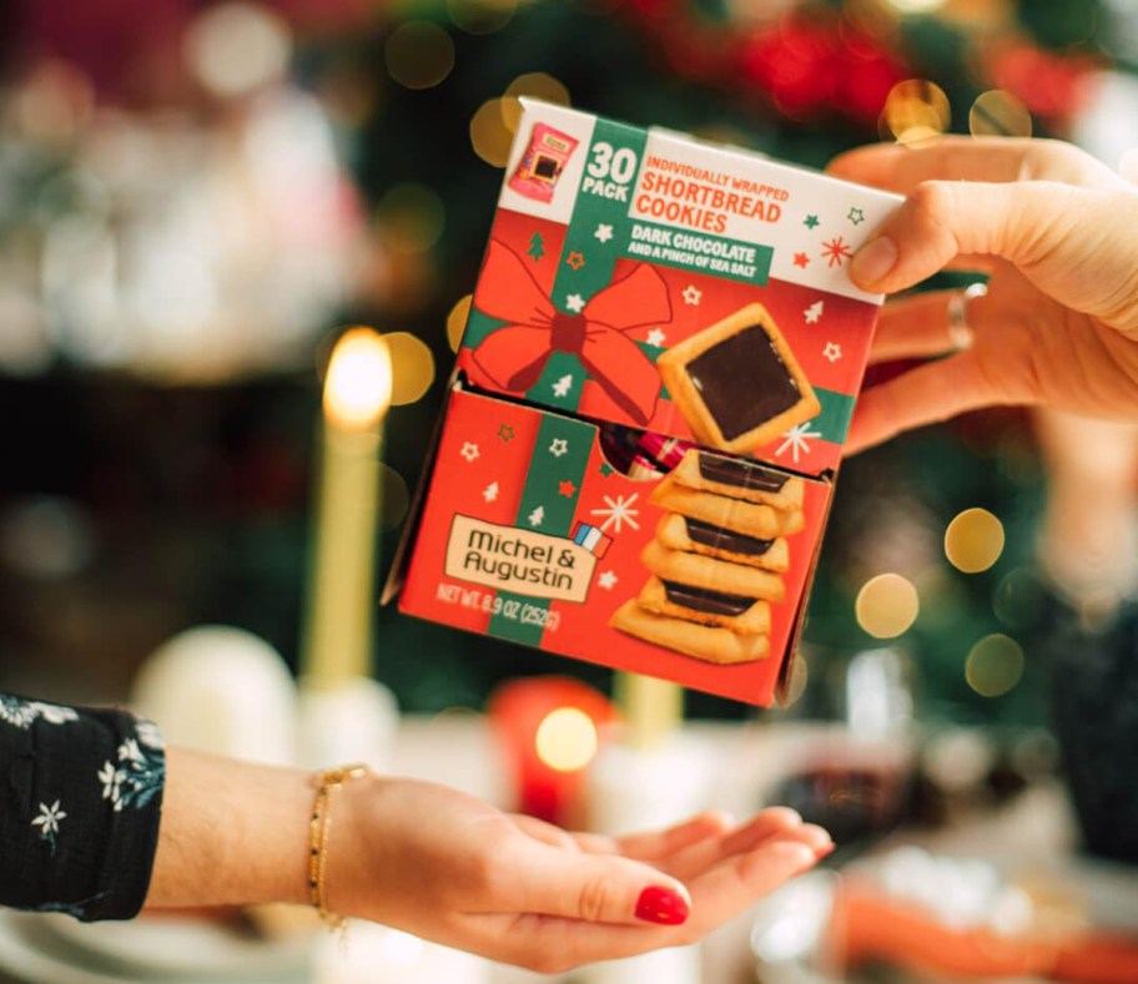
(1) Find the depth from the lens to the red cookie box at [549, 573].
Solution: The z-distance from the camera to the red cookie box at [549, 573] is 65.1 cm.
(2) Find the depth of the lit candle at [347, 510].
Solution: The z-distance from the camera to the lit candle at [347, 510] is 86.6 cm.
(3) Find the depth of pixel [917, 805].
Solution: The z-distance from the camera to pixel [917, 805] is 96.2 cm.
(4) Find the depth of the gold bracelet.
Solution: The z-distance from the camera to the gold bracelet is 66.5 cm.
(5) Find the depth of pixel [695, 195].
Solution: The z-distance from the camera to pixel [695, 195] is 62.7 cm.
